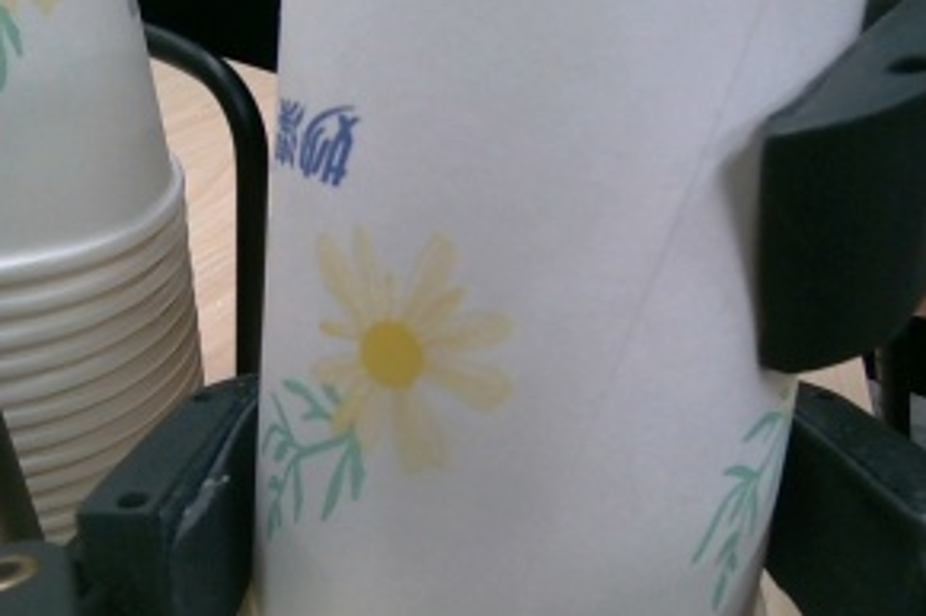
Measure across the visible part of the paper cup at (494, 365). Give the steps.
Actual span ≈ 4.6 cm
Edge pixels: (266, 349), (792, 386)
Apparent span = √((792 - 266)² + (386 - 349)²) = 527 px
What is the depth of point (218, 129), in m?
0.444
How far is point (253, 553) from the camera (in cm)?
7.5
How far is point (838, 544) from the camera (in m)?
0.067
